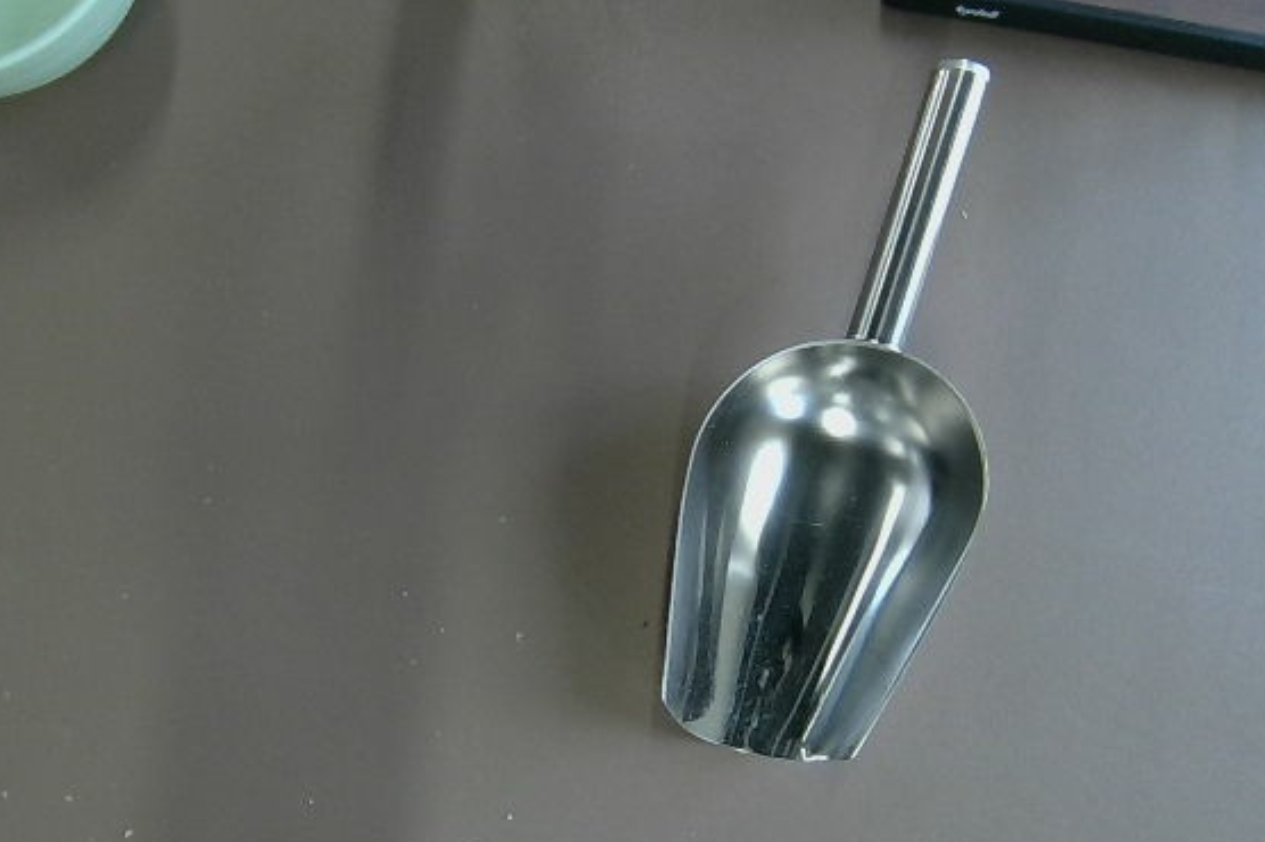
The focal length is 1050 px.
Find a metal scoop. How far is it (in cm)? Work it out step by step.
Position in the image: (836, 474)
Edges: (760, 363), (983, 467)
Size in pixels = √((983 − 760)² + (467 − 363)²) = 246 px
Physical size ≈ 7.9 cm
Distance = focal length × physical size / size in pixels = 1050 × 7.9 / 246 = 33.7 cm
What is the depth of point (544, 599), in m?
0.377
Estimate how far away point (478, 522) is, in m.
0.378
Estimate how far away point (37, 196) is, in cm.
37.9
